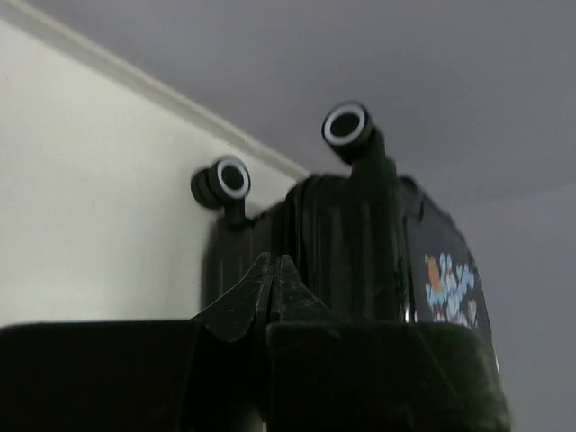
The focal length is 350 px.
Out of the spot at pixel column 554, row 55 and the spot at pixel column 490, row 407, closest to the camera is the spot at pixel column 490, row 407.
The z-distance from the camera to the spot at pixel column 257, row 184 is 524mm.
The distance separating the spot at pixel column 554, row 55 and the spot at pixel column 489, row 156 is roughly 243mm.
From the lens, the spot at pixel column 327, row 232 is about 326mm away.
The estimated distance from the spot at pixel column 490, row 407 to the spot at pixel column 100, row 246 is 339mm.
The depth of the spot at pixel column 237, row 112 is 475mm.
